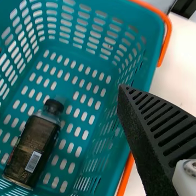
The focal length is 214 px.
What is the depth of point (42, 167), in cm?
36.7
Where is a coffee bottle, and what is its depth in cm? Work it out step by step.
Location: (31, 148)
Edge pixels: (16, 183), (56, 101)
Apparent size = √((56 − 16)² + (183 − 101)²) = 91 px
Actual size ≈ 15.8 cm
Depth = focal length × actual size / apparent size = 214 × 15.8 / 91 = 37.2 cm
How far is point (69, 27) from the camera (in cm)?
46.1
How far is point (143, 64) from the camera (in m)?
0.33
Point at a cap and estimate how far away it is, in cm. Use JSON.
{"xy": [53, 106], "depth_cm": 40.8}
